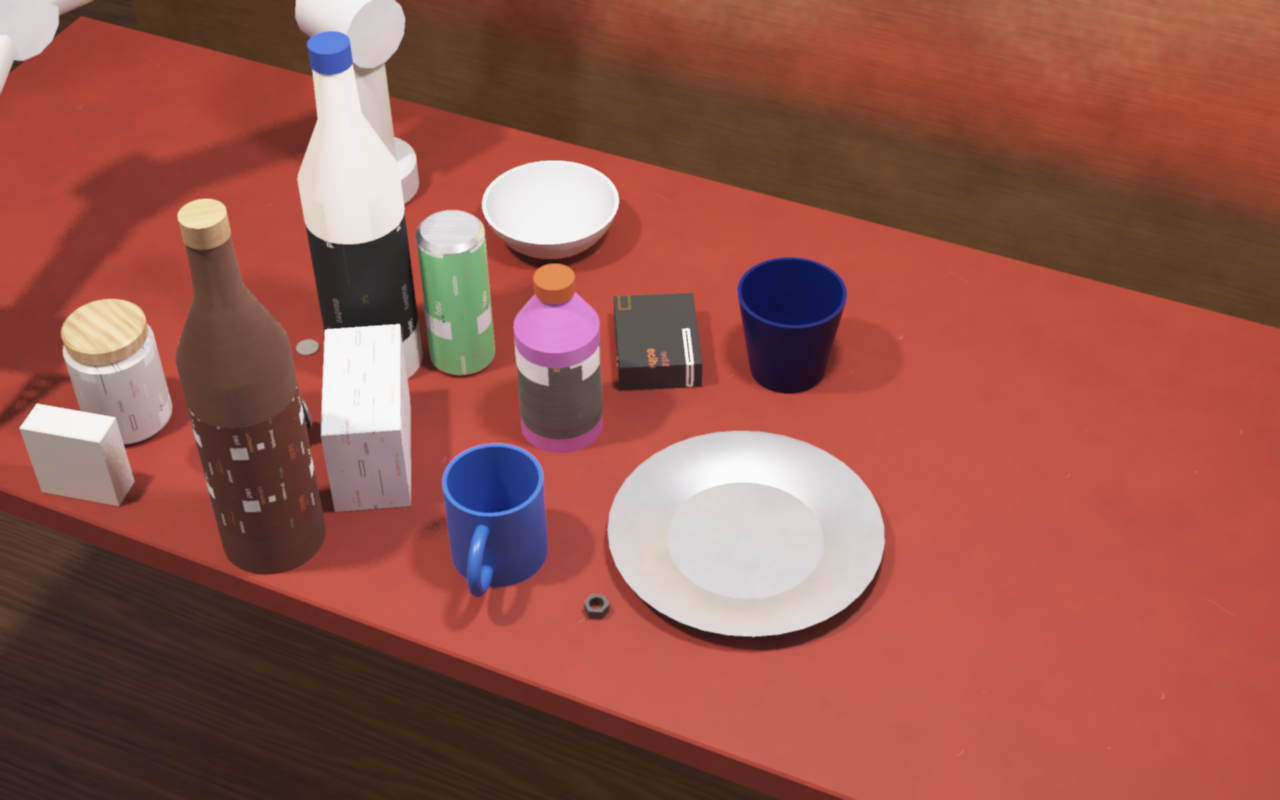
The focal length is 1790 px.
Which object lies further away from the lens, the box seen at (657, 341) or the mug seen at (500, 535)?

the box

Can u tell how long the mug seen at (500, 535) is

about 10 centimeters

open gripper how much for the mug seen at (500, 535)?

about 7 centimeters

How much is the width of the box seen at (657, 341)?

about 7 centimeters

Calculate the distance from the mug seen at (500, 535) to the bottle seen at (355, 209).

about 27 centimeters

